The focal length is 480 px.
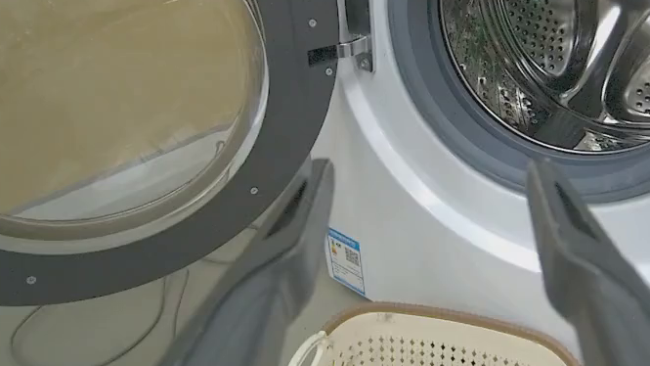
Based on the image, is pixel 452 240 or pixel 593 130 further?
pixel 593 130

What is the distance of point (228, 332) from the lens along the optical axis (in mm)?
76

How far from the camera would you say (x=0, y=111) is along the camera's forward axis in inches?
15.73

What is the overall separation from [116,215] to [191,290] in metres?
0.498

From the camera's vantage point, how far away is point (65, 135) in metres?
0.421

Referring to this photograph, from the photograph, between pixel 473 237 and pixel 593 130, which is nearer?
pixel 473 237

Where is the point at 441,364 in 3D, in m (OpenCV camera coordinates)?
(0.150, 0.235, 0.614)

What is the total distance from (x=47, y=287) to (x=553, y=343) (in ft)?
1.725

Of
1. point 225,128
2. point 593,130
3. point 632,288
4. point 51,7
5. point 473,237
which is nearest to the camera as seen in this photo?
point 632,288

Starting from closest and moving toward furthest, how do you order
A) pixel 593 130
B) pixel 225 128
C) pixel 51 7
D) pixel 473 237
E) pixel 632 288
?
pixel 632 288 < pixel 51 7 < pixel 225 128 < pixel 473 237 < pixel 593 130

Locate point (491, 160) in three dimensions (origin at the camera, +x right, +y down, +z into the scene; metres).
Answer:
(0.183, -0.024, 0.506)

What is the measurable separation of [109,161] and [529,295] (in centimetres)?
44.5

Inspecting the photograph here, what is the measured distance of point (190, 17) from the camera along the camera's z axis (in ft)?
1.381

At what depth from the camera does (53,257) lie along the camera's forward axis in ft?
1.625

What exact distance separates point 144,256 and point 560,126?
0.627 m

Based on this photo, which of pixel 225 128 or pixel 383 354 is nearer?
pixel 225 128

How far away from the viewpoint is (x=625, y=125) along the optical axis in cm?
73.0

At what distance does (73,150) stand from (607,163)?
1.549 ft

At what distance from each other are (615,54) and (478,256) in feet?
1.422

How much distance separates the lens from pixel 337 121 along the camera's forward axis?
2.071ft

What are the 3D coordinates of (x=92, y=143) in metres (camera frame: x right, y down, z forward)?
(-0.187, -0.033, 0.430)

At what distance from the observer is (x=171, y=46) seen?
1.391 feet

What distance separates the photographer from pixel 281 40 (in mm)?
494
